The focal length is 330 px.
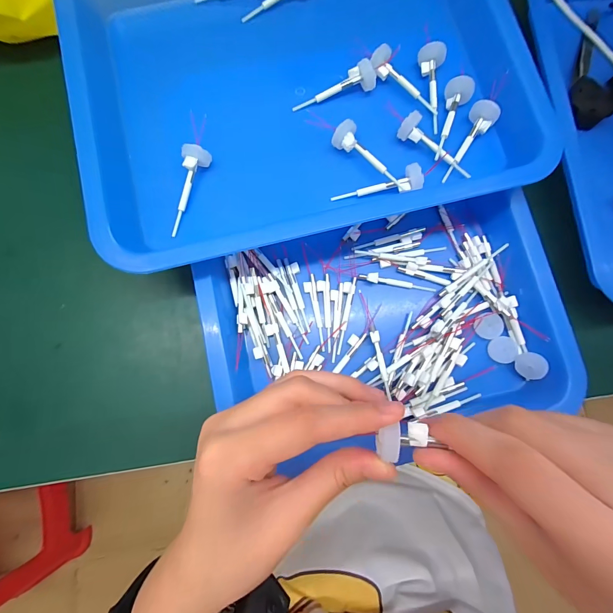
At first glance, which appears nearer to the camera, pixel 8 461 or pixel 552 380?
pixel 552 380

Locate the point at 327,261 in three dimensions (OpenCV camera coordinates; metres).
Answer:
(0.018, -0.037, 0.269)

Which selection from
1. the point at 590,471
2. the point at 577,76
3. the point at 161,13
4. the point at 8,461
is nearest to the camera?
the point at 590,471

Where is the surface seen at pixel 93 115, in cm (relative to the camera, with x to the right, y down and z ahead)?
(-15.1, -13.5, 23.0)

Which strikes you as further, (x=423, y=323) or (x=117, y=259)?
(x=423, y=323)

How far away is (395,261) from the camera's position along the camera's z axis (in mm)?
269

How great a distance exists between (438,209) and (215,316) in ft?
0.674

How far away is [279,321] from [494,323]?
17.2 centimetres

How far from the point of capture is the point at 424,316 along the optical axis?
25.9cm

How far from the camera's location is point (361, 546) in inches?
13.98

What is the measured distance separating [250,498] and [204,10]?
14.23 inches

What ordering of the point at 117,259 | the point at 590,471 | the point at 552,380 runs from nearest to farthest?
1. the point at 590,471
2. the point at 117,259
3. the point at 552,380

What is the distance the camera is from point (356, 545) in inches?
14.03

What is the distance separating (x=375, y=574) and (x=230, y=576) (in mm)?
261

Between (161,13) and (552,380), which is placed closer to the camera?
(552,380)

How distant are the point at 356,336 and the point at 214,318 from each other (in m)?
0.111

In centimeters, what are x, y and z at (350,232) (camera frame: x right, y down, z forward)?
(3.8, -6.2, 27.4)

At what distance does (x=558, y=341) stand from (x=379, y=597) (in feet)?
0.954

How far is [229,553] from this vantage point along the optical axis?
0.474 feet

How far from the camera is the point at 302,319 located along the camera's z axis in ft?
0.866

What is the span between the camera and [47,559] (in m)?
0.789

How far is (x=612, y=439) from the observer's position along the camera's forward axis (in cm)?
13.3

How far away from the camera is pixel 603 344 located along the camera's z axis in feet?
1.223
